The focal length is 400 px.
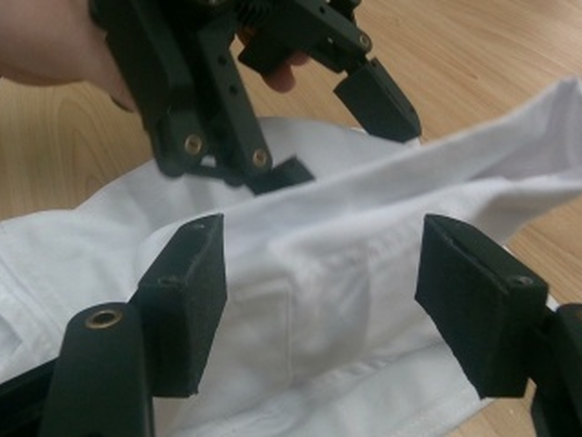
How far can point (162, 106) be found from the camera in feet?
0.39

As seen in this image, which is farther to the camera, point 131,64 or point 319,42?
point 319,42

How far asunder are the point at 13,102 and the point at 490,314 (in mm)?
342

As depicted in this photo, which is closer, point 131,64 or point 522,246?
point 131,64

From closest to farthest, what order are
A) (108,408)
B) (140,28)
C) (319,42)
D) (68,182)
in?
(108,408) < (140,28) < (319,42) < (68,182)

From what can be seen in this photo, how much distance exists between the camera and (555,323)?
0.06 m

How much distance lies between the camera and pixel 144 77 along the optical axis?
11.8cm

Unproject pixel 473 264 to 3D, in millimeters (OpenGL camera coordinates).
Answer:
(35, -9, -75)

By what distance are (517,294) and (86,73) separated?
0.14 meters

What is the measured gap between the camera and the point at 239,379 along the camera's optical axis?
0.502ft

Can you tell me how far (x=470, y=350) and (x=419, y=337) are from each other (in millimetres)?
100

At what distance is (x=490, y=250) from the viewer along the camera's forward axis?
0.08 m

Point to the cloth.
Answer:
(22, 274)

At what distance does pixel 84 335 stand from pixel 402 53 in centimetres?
33.0

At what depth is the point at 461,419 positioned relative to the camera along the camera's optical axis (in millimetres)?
156

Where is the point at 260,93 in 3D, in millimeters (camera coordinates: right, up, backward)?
(-22, 93, -294)

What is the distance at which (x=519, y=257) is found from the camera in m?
0.21

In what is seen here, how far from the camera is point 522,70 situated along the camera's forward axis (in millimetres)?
308
